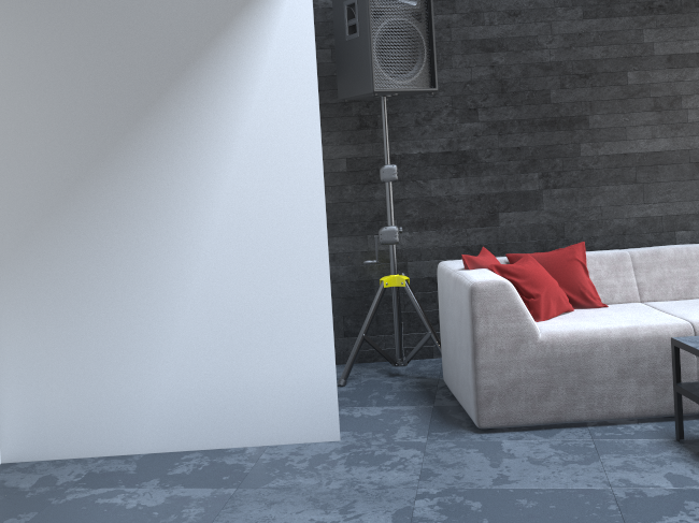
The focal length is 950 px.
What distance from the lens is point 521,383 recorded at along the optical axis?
430 cm

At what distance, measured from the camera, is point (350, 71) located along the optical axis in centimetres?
530

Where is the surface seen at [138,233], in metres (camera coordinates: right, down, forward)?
(-0.94, -0.12, 4.18)

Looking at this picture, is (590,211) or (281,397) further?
(590,211)

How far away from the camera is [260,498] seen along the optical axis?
3.64 metres

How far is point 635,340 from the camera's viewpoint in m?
4.31

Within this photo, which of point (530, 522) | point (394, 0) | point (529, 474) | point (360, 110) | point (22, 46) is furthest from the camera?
point (360, 110)

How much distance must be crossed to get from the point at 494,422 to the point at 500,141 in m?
2.14

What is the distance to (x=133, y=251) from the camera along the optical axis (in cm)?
419

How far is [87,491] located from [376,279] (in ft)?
8.34

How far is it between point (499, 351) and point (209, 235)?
1.38 m

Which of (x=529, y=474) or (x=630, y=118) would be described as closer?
(x=529, y=474)

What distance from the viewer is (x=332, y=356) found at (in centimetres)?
429

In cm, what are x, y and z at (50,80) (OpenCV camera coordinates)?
(-132, -80, 410)

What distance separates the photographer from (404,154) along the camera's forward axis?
584 centimetres

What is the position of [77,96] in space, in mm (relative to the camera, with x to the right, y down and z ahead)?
(-1195, -727, 4108)

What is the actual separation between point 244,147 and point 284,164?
0.63ft

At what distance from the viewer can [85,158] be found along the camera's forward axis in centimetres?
414

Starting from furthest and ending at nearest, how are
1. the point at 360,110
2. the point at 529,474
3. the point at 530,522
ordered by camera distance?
the point at 360,110
the point at 529,474
the point at 530,522

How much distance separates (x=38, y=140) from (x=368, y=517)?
2.14 meters

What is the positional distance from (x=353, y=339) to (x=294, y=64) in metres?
2.25

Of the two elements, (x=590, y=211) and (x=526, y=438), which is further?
(x=590, y=211)

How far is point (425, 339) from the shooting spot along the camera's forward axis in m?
5.38
